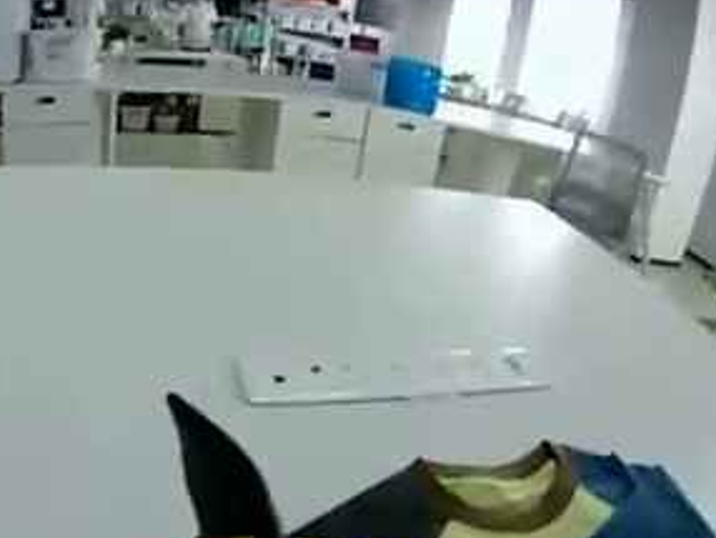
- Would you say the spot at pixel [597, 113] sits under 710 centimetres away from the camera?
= Yes
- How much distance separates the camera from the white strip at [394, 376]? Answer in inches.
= 17.5
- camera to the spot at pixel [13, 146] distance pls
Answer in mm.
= 1803
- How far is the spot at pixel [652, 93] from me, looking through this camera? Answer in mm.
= 3750
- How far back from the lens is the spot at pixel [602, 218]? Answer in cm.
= 262.8
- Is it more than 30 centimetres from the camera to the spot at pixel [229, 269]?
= Yes
